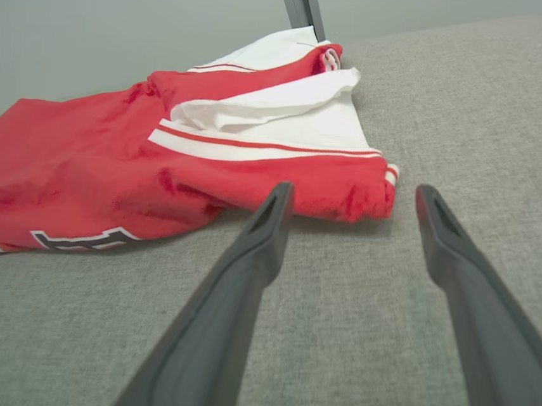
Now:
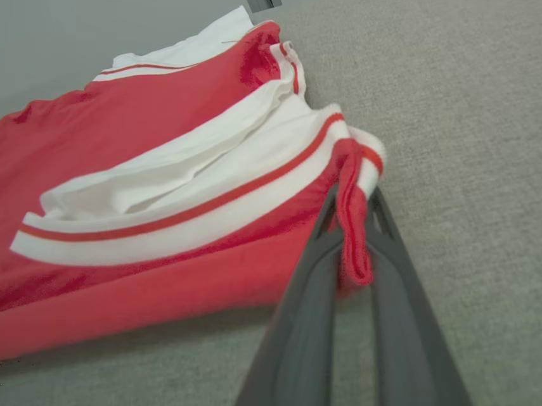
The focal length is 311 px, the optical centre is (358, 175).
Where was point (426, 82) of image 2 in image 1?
[489, 154]
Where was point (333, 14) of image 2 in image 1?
[390, 65]
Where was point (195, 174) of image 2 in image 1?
moved
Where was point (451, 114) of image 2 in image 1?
[517, 194]
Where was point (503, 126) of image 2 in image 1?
out of view
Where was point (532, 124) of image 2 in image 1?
out of view
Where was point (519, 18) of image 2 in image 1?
out of view
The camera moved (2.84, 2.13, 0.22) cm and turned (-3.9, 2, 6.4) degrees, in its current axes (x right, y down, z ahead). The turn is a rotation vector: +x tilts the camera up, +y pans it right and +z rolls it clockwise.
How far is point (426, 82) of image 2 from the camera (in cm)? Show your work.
Match in image 1: (489, 154)
Lens distortion: small
Corrected for the turn = (489, 154) rotated by (3.9, -2, -6.4) degrees = (473, 119)
Parallax in x = 473 - 426 = 47 px
Pixels from centre = 473 - 358 = 115 px
Depth = (focal length * move right - pixels from centre * move ahead) / parallax = (311 * 2.84 - 115 * 0.22) / 47 = (883.24 - 25.3) / 47 = 857.94 / 47 = 18.3 cm
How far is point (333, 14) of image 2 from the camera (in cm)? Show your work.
Match in image 1: (390, 65)
Lens distortion: small
Corrected for the turn = (390, 65) rotated by (3.9, -2, -6.4) degrees = (366, 39)
Parallax in x = 366 - 333 = 33 px
Pixels from centre = 366 - 358 = 8 px
Depth = (focal length * move right - pixels from centre * move ahead) / parallax = (311 * 2.84 - 8 * 0.22) / 33 = (883.24 - 1.76) / 33 = 881.48 / 33 = 26.7 cm
